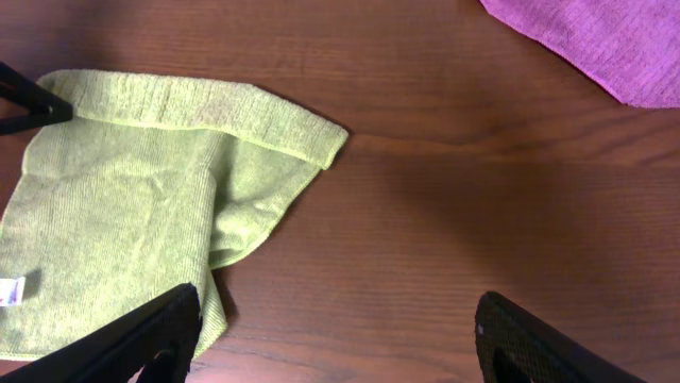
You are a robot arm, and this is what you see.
Input: What's the lateral misalignment of the small white tag relative to the jaws in centimeters? A rough figure will do. Return JSON. Use signs: + is right.
Output: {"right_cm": -26}
Input: How far must the fingertips go to be at the cloth near (164,180) in centimeters? A rough figure will do. Return JSON.
Output: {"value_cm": 26}
